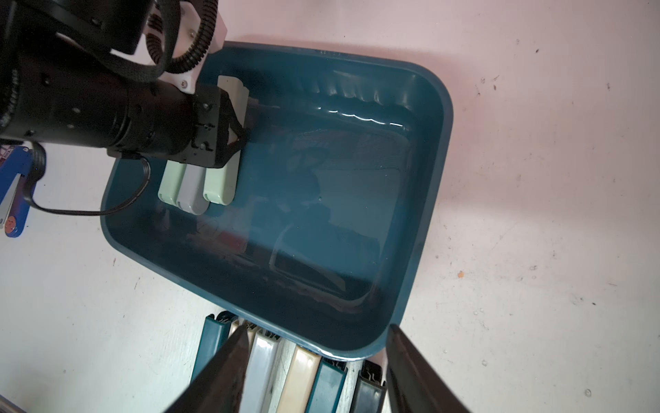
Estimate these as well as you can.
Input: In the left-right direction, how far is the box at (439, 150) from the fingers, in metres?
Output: Around 0.095 metres to the right.
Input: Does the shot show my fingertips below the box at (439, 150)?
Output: Yes.
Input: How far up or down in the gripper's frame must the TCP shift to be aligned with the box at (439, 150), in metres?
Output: Move 0.041 metres up.
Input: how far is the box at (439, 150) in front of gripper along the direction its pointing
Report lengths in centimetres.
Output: 12.6 centimetres along the approach axis.
